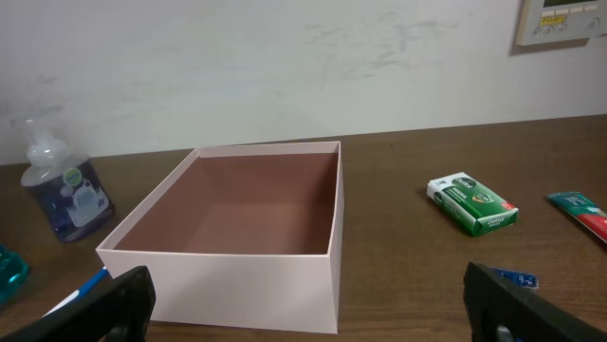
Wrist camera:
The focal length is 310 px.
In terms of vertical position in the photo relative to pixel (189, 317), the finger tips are further up.
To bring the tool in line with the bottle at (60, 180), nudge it left.
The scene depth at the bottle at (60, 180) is 39.1 centimeters.
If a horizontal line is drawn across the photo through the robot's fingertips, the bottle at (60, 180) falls above it.
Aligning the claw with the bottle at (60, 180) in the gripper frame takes 31.1 centimeters to the left and 10.3 centimeters down.
